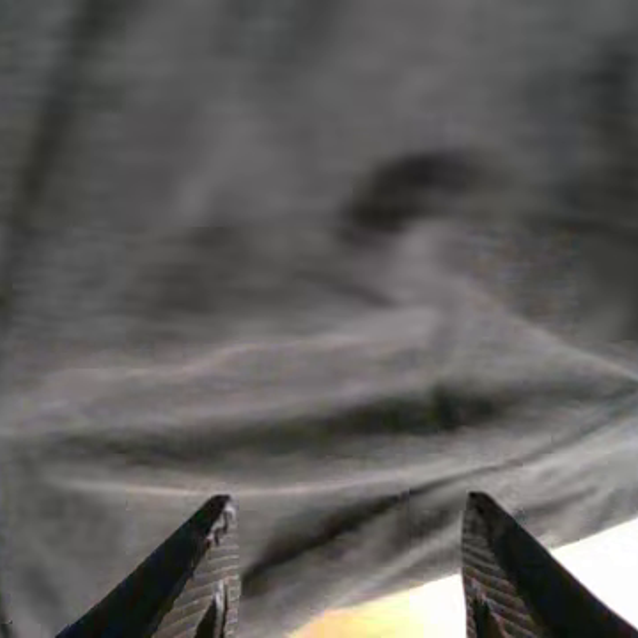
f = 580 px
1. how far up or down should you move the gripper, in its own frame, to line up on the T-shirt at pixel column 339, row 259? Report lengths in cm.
3 cm up.
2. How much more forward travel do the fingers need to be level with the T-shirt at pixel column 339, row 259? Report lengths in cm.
4 cm.
